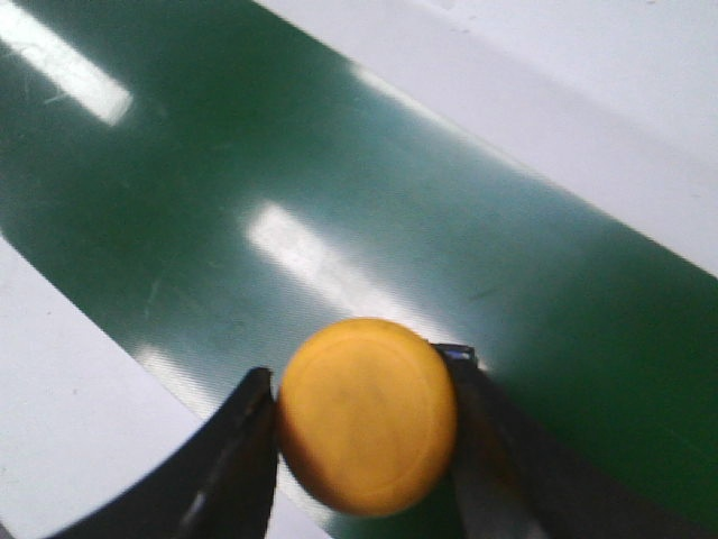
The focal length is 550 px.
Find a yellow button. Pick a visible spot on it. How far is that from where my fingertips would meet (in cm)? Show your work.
Where the fingertips would meet: at (369, 408), depth ≈ 11.7 cm
Yellow button: at (367, 403), depth ≈ 9.8 cm
Ahead = object depth - fingertip depth = 9.8 - 11.7 = -1.9 cm
Right of the fingertips ≈ -0.1 cm
Down from the fingertips ≈ -0.6 cm
Distance = sqrt(ahead^2 + right^2 + down^2) = sqrt((-1.9)^2 + (-0.1)^2 + (-0.6)^2) = 2.0 cm
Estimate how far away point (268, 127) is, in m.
0.233
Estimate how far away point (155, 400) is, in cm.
29.1
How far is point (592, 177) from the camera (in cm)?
27.4
